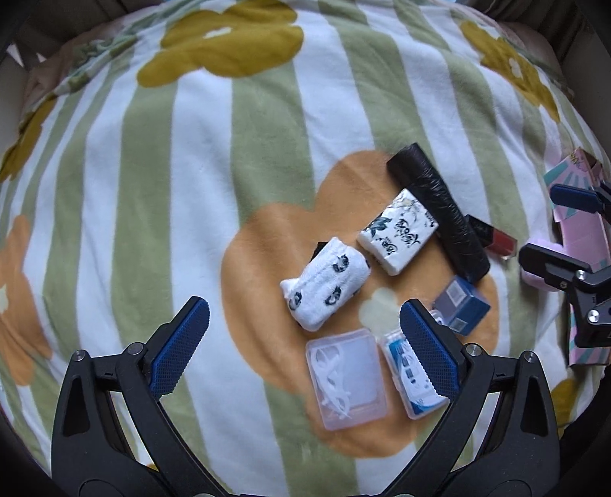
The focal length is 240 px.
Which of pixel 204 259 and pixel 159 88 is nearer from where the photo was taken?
pixel 204 259

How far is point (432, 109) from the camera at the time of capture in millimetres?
224

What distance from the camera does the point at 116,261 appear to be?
0.174m

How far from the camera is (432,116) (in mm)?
223

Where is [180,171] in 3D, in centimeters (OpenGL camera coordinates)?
(-11.9, 6.0, -19.7)

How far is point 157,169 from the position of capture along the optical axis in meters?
0.196

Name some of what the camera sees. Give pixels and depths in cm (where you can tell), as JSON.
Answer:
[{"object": "black bag roll", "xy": [439, 212], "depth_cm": 19.0}, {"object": "white patterned sock", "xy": [327, 285], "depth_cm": 15.8}, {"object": "blue box", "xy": [460, 306], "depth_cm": 15.8}, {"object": "clear floss-pick case", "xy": [346, 379]}, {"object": "red lip gloss", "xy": [493, 237], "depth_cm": 19.1}, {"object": "striped flower blanket", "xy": [153, 191], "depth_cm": 19.3}]

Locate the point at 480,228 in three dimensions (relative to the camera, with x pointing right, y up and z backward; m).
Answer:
(0.182, 0.006, -0.194)

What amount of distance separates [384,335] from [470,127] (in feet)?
0.889

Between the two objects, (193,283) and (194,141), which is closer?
(193,283)

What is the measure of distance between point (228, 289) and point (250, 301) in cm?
2.1

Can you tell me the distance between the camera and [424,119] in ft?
0.731

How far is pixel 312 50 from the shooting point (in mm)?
219

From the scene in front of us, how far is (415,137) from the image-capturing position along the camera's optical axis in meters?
0.218

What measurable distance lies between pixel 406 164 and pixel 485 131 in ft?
0.556

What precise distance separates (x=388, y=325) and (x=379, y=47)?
31.8 centimetres

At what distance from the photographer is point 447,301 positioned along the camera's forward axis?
17.6 cm

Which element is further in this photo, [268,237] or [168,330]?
[268,237]
